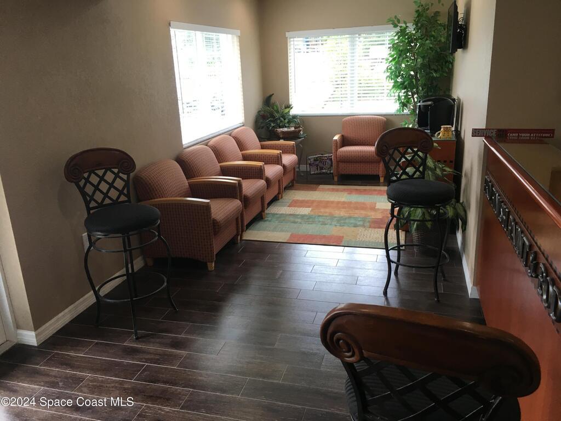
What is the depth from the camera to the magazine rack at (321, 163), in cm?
674.6
